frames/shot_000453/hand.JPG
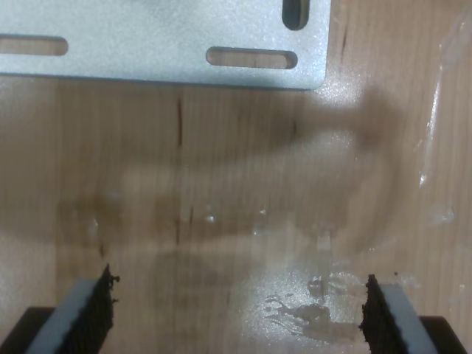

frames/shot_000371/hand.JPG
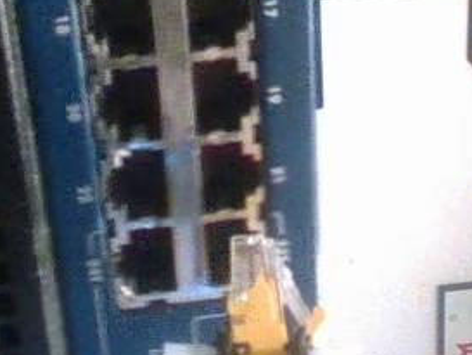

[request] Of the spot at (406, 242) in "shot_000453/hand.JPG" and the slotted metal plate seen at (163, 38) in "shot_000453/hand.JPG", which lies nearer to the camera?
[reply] Closer: the slotted metal plate seen at (163, 38) in "shot_000453/hand.JPG"
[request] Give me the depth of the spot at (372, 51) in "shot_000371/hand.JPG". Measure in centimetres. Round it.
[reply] I'd say 288 cm.
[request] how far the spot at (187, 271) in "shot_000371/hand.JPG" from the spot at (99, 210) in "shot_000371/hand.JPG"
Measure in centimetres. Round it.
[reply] Just about 2 cm.
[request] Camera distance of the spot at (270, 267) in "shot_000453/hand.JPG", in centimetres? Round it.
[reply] It's roughly 17 cm from the lens.
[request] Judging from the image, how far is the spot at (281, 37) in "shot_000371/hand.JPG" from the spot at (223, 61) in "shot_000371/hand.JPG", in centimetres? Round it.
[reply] ~1 cm
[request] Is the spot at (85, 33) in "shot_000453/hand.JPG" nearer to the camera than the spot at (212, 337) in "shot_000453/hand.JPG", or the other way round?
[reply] Should be the spot at (85, 33) in "shot_000453/hand.JPG".
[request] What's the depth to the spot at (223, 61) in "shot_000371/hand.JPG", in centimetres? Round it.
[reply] About 16 cm.
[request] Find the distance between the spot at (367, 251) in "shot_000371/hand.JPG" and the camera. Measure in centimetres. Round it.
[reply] The depth is 330 cm.
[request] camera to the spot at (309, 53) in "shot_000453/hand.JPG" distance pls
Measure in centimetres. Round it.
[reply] That's 16 cm.
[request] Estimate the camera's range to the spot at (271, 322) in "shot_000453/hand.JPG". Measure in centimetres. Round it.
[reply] 18 cm.
